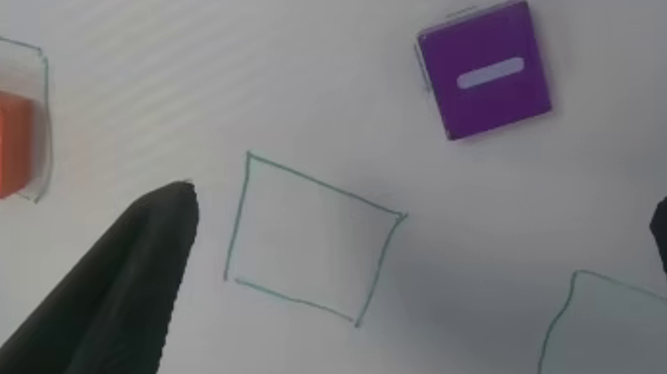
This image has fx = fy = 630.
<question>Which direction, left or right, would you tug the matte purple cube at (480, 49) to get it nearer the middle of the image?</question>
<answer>left</answer>
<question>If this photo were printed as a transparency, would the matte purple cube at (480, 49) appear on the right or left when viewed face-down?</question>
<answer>left</answer>
